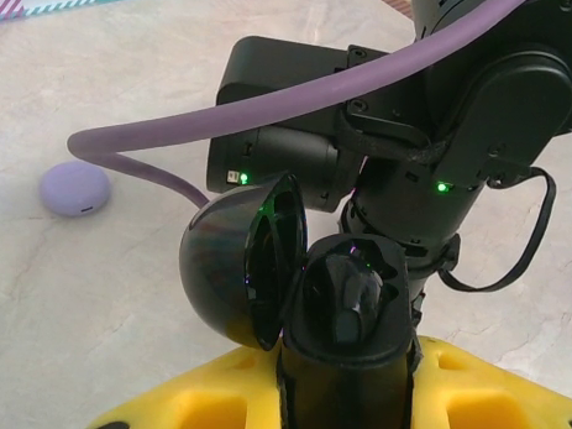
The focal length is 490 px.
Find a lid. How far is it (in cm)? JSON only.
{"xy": [245, 242], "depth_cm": 7.0}
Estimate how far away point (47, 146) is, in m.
0.417
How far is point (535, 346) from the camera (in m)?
0.405
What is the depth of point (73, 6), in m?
0.586
